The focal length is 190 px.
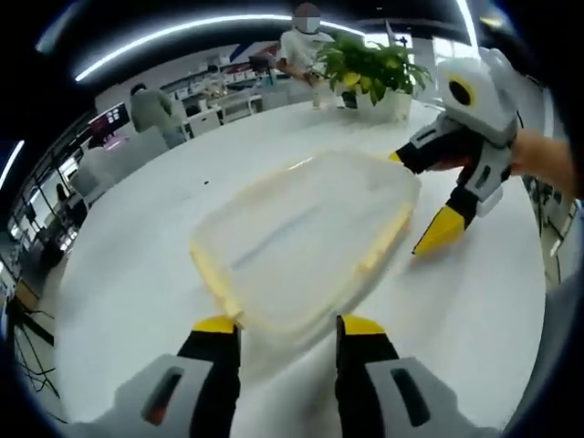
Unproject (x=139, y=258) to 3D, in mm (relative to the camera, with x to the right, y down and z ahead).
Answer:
(-227, 48, 224)

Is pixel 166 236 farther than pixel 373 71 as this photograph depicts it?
No

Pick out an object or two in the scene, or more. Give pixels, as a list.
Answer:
- clear rectangular plastic food container [301, 242]
- round white tabletop [119, 274]
- green potted plant [370, 68]

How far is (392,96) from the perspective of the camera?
42.4cm

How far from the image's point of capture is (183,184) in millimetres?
374

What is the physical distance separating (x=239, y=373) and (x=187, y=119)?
10.526 feet

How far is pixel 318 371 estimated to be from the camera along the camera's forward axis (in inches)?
4.25

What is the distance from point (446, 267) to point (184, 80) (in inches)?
228.43

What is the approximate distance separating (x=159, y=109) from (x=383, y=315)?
100.42 inches

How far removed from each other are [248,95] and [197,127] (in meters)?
1.016

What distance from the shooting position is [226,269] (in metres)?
0.156

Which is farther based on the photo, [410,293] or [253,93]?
[253,93]

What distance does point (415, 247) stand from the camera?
132 mm

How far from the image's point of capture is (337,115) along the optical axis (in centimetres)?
61.6

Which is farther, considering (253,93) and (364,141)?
(253,93)

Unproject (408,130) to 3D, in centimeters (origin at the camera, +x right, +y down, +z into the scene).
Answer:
(35.8, -28.7, 44.4)

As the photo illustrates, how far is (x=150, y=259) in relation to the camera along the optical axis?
21.9 centimetres

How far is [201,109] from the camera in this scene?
3.830 meters
